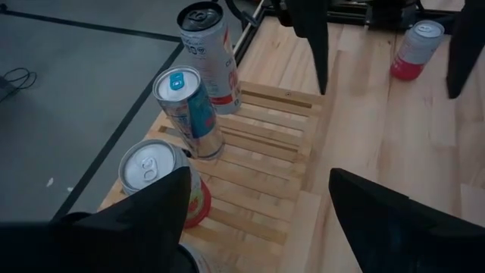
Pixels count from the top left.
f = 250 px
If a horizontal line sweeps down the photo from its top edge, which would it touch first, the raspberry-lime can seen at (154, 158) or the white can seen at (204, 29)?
The white can.
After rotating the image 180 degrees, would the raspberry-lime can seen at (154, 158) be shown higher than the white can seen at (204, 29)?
Yes.
